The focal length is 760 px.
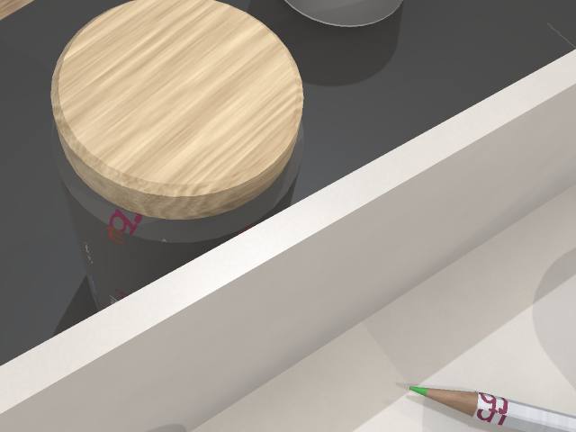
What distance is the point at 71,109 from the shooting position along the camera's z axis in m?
0.173

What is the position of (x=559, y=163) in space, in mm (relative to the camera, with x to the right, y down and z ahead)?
(94, -18, 263)

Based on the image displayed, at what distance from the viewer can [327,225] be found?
16.4 centimetres

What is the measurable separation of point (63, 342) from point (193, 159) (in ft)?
0.164

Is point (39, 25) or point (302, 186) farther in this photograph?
point (39, 25)

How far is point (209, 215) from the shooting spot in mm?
179

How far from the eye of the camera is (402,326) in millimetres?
281

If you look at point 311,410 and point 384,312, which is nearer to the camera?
point 311,410

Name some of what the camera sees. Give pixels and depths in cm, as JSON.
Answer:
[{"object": "jar", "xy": [172, 136], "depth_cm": 17.3}]

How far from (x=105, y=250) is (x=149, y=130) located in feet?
0.137

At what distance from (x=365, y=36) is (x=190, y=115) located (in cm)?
19.3

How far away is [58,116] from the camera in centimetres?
17.4

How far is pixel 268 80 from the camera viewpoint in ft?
0.604

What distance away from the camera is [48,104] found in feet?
1.023

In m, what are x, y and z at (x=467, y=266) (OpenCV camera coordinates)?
(0.070, 0.020, 0.296)

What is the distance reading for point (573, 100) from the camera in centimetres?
20.4

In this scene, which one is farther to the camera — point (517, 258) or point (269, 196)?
point (517, 258)

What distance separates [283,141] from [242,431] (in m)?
0.121
